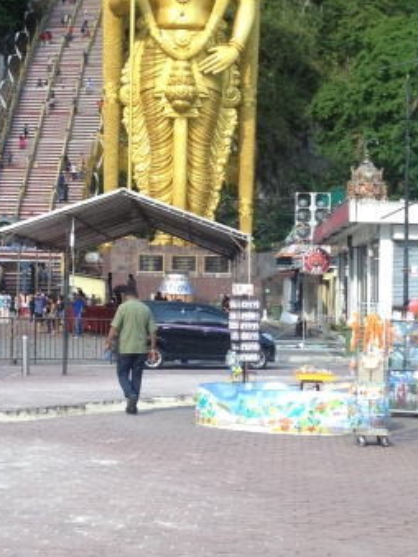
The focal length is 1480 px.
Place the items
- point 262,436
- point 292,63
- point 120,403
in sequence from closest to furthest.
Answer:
point 262,436
point 120,403
point 292,63

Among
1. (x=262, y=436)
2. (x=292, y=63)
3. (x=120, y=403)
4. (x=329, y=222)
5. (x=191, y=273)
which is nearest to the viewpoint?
(x=262, y=436)

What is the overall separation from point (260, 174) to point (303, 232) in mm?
8469

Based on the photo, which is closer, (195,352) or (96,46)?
(195,352)

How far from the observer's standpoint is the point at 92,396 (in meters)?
18.5

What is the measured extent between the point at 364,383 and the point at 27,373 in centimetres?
961

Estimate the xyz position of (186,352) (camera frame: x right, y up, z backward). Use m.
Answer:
(-0.40, -1.32, -26.49)

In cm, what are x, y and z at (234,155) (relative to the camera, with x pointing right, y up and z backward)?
(78, 376, -4508)

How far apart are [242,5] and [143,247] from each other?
27.1 feet

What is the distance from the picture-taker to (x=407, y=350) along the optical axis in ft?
55.4

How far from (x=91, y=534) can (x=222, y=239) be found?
20.7 metres

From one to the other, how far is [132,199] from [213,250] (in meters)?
6.75

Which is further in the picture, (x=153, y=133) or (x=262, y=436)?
(x=153, y=133)

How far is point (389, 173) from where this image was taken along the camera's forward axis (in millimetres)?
52485

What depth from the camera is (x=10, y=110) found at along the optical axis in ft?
177

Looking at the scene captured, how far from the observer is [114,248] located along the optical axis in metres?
36.5

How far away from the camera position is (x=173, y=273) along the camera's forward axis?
116ft

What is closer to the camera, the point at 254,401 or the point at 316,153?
the point at 254,401

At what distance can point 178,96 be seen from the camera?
39.8 metres

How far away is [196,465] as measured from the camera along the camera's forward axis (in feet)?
39.4

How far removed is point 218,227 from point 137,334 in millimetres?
10012

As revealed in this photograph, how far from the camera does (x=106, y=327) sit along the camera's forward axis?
2983 cm

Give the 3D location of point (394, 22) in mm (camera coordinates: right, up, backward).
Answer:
(6900, 9565, -54904)
